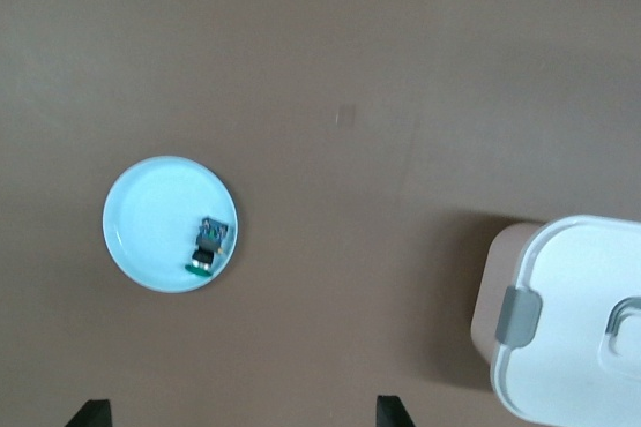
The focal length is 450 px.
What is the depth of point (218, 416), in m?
0.67
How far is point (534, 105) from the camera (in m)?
0.59
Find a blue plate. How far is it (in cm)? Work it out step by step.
Location: (146, 214)
Edges: (170, 156), (170, 292)
Size in pixels = 292 - 156 = 136 px
Physical size ≈ 18.8 cm
Depth = focal length * physical size / size in pixels = 450 * 18.8 / 136 = 62.2 cm
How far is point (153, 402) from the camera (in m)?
0.67
